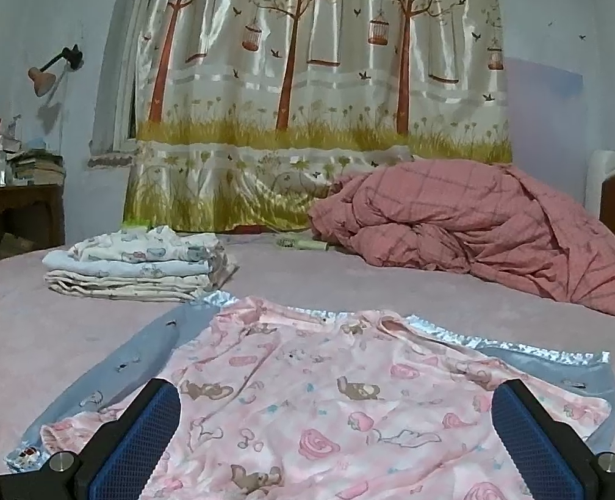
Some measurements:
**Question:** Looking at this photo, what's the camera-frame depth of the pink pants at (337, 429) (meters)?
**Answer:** 0.254 meters

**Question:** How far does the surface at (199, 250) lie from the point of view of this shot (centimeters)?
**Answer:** 61.6 centimeters

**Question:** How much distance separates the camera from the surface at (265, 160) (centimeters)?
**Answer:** 135.1 centimeters

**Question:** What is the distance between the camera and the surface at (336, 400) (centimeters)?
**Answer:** 29.7 centimeters

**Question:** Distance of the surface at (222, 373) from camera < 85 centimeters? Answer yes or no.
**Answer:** yes

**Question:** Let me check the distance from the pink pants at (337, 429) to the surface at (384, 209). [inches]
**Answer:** 31.8 inches

